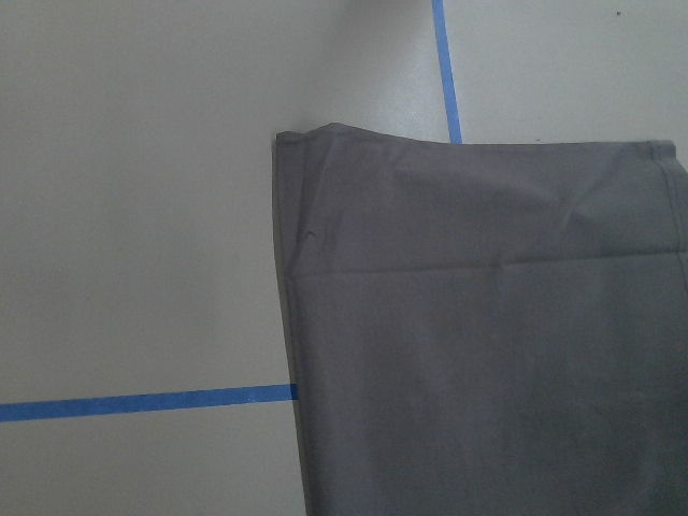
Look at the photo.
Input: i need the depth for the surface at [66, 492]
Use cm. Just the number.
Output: 28.3
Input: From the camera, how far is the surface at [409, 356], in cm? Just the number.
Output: 34.3
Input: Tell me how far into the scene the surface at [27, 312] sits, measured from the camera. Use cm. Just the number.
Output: 30.3
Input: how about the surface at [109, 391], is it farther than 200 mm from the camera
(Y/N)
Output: Y.
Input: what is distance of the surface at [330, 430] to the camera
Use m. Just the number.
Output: 0.319
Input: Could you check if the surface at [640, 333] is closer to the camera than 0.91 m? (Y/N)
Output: Y.
